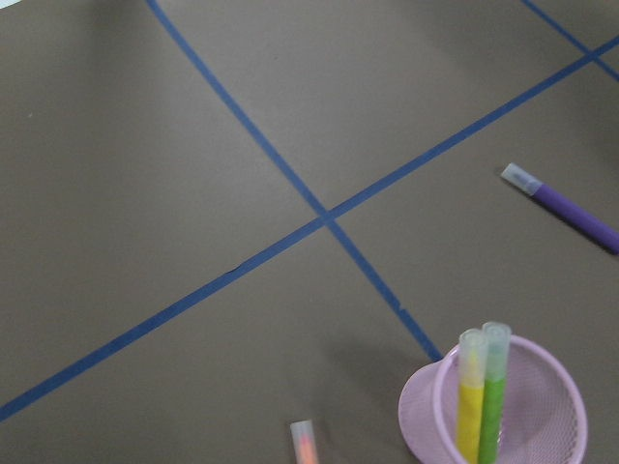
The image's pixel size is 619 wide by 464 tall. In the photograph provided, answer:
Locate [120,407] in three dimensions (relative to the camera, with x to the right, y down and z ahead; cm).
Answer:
(-13.9, 12.8, 33.0)

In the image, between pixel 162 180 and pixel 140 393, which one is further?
pixel 162 180

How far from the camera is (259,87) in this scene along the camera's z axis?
1.555ft

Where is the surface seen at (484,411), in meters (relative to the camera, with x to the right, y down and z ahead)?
(0.104, 0.106, 0.268)

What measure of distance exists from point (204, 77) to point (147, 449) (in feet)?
1.160

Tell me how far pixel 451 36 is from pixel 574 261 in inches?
11.75

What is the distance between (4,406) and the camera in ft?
1.059

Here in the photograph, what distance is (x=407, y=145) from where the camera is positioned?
0.460m

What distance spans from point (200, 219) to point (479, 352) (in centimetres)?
25.5

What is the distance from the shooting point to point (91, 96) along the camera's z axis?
17.61 inches

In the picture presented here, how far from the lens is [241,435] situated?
1.082 ft

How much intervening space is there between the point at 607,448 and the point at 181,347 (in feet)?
1.131

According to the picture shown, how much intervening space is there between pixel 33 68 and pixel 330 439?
1.492 ft

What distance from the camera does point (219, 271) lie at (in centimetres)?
38.2

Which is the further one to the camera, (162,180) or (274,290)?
(162,180)

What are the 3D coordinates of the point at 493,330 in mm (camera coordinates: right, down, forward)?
(107, 56, 260)

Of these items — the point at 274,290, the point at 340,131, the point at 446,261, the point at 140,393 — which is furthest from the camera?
the point at 340,131

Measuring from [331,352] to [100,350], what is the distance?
0.180 m

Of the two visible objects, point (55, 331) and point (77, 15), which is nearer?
point (55, 331)

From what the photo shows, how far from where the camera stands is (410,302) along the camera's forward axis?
0.387 metres

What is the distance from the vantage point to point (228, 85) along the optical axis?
471 millimetres

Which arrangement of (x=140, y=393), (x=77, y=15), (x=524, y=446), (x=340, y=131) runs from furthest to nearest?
(x=77, y=15) → (x=340, y=131) → (x=140, y=393) → (x=524, y=446)

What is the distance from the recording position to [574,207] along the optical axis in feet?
1.424
